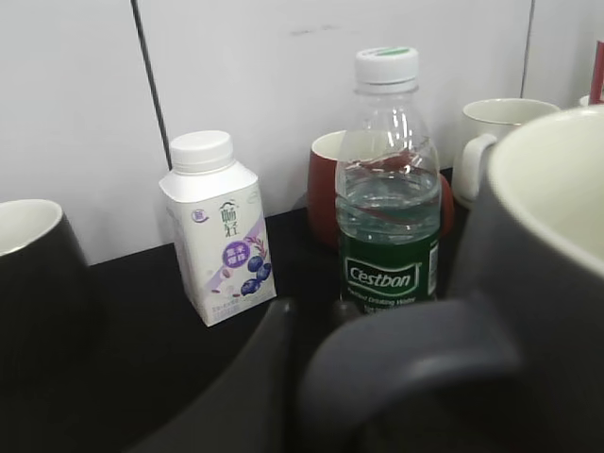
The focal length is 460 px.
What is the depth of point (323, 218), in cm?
37.7
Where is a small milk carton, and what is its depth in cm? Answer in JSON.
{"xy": [214, 203], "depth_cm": 28.6}
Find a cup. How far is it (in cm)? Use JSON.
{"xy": [49, 306], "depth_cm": 27.8}
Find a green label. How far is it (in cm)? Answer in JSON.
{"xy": [384, 277], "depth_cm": 25.5}
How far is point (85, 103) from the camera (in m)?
0.349
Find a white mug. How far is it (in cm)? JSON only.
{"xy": [495, 125], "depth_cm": 39.3}
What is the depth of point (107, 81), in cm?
35.0
